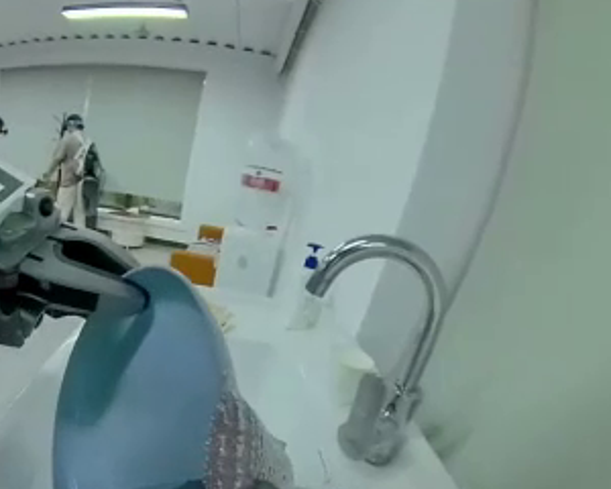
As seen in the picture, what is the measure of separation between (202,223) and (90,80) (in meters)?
2.504

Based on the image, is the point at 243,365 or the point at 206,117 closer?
the point at 243,365

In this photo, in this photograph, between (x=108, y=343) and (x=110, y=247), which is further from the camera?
(x=110, y=247)

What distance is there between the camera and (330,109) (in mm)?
1293

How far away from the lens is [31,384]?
0.822 ft

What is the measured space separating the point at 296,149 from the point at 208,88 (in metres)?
2.994

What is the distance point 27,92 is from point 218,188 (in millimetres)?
3118

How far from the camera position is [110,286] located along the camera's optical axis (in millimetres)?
201

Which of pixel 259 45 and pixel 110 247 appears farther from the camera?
pixel 259 45

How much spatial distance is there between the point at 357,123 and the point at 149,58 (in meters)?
4.006

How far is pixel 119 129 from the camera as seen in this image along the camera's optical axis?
3660mm

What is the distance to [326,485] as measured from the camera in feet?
0.985

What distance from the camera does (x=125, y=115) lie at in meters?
3.658

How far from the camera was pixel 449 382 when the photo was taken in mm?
517

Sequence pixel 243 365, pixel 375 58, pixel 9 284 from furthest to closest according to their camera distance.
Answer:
1. pixel 375 58
2. pixel 243 365
3. pixel 9 284

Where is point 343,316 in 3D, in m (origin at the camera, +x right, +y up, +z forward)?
(0.086, -0.156, 0.677)

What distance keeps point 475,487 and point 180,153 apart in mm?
4283

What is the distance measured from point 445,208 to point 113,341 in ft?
1.853

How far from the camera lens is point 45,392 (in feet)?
0.832

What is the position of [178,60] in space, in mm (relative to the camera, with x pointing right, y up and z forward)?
(-1496, 2473, 3698)

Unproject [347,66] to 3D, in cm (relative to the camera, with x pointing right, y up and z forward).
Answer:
(17.4, 67.3, 117.3)

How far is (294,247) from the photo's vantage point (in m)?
1.362

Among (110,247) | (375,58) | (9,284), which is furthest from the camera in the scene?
(375,58)
